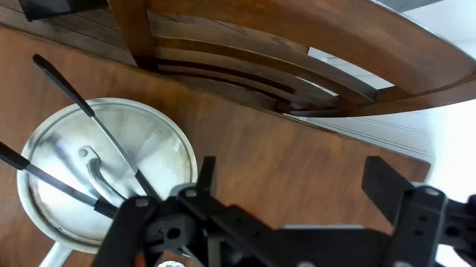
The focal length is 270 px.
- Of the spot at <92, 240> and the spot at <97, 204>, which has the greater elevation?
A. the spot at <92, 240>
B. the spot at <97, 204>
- B
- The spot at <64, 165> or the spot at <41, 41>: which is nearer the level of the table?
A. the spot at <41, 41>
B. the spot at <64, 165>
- A
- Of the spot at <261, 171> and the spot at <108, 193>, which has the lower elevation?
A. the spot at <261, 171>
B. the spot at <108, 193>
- A
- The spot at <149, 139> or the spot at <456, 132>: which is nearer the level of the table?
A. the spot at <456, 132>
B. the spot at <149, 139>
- A
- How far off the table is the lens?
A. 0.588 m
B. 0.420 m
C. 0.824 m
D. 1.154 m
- B
